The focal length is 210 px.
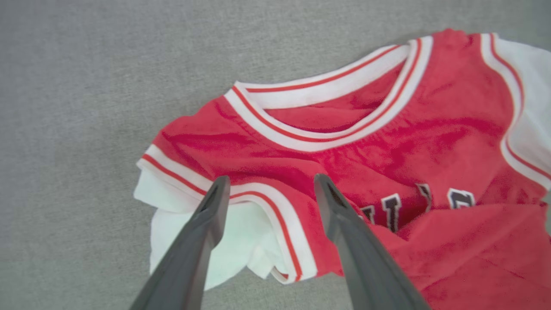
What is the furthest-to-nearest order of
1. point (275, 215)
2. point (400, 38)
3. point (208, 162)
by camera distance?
point (400, 38) → point (208, 162) → point (275, 215)

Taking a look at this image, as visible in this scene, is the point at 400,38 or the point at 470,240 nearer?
the point at 470,240

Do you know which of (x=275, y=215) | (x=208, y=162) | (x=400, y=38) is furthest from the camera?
(x=400, y=38)

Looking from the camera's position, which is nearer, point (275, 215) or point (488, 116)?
point (275, 215)

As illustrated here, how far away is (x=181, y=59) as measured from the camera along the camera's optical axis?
16.7 cm

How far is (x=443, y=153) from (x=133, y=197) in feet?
0.803

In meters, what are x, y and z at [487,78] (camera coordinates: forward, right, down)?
(0.160, 0.171, -0.056)

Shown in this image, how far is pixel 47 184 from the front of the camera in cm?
16.6

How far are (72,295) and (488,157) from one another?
36.4 cm

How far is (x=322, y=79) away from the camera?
170mm

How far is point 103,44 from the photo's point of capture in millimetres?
165

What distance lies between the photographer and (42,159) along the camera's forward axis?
0.544 feet

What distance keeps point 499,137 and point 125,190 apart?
302 mm

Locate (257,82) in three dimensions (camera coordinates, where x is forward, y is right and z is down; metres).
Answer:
(0.168, -0.013, -0.053)

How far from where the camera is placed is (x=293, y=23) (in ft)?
0.558

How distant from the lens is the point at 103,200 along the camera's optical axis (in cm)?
16.8

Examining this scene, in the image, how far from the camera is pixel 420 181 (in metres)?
0.151

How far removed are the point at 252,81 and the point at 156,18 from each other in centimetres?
9.4

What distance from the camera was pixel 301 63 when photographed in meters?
0.170

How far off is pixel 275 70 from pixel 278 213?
4.33 inches

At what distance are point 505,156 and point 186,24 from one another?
27.6 cm

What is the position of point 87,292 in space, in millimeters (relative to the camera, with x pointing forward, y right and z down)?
(172, -162, 125)
